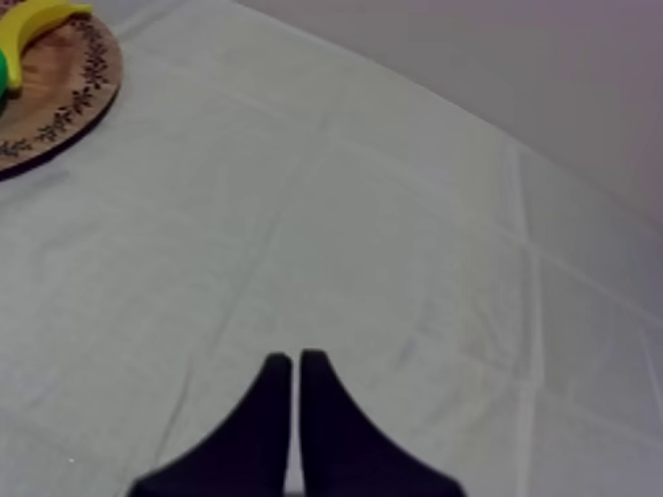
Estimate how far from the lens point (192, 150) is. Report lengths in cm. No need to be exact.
approx. 41 centimeters
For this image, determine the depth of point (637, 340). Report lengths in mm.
approx. 416 millimeters
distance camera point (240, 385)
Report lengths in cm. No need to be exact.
approx. 28 centimeters
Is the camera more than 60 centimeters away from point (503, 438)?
no
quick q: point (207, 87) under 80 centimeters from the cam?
yes
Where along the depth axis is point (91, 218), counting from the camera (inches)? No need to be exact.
approx. 13 inches
